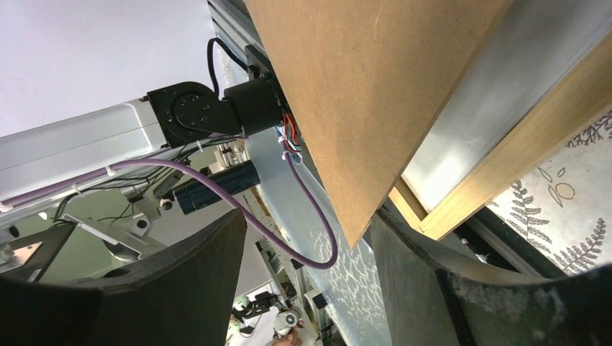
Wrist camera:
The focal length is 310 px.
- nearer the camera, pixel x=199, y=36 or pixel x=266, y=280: pixel x=199, y=36
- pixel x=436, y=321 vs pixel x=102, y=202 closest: pixel x=436, y=321
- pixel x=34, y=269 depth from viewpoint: 61.8 cm
